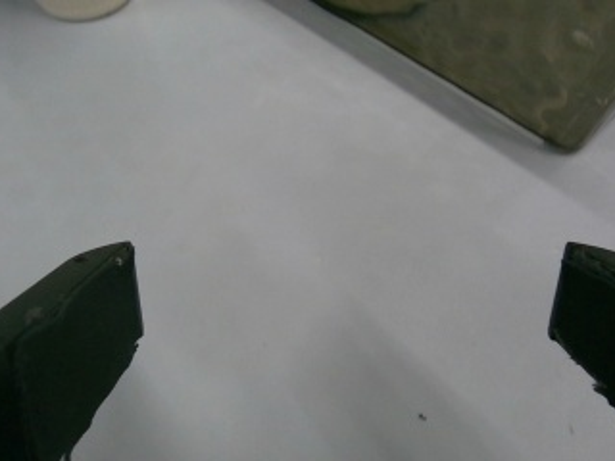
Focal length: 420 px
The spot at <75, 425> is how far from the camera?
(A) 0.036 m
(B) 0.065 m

B

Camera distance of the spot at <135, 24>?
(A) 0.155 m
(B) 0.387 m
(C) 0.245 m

C

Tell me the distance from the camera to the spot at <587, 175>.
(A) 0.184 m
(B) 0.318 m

A

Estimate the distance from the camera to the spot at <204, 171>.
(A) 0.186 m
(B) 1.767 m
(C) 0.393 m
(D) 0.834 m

A

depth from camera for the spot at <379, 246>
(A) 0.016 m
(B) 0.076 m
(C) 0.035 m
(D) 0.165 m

D

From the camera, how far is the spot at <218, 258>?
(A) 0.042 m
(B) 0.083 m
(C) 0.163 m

C

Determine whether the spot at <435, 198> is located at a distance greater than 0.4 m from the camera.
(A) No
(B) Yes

A

